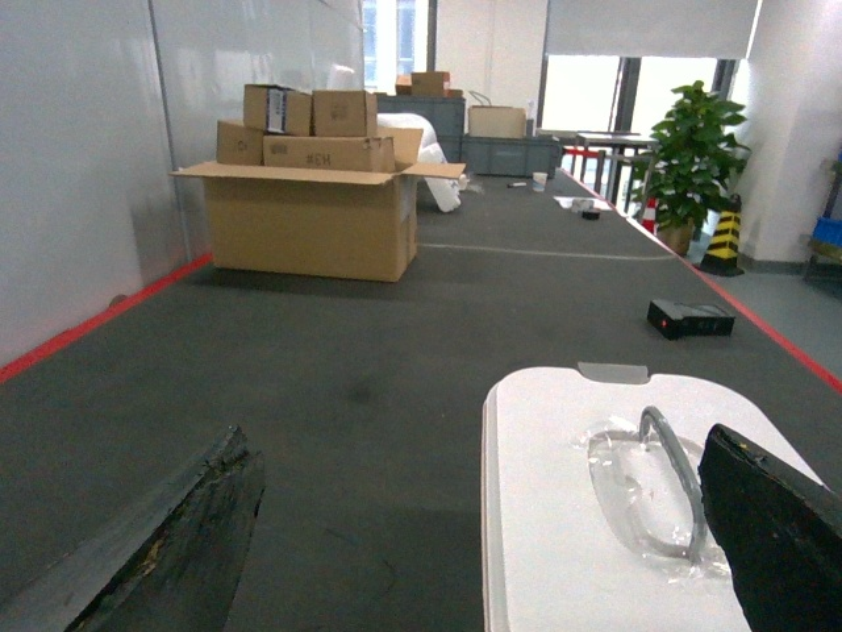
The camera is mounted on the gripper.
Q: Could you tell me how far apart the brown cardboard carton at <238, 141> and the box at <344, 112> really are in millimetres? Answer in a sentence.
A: The distance of the brown cardboard carton at <238, 141> from the box at <344, 112> is about 253 mm.
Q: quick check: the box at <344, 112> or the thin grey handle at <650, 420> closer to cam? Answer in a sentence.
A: Looking at the box at <344, 112> and the thin grey handle at <650, 420>, the camera sits closer to the thin grey handle.
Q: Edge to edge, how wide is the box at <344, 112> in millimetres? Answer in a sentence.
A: The true width of the box at <344, 112> is 94 mm.
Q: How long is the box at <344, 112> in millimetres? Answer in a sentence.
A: Along its longest axis, the box at <344, 112> measures 140 mm.
